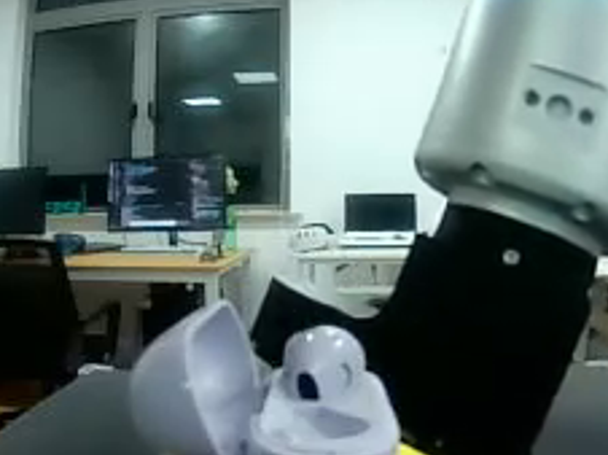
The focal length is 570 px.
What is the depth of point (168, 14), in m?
2.972
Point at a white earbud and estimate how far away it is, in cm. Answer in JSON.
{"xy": [326, 359], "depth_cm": 10.1}
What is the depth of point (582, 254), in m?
0.170
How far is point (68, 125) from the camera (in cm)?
304.1
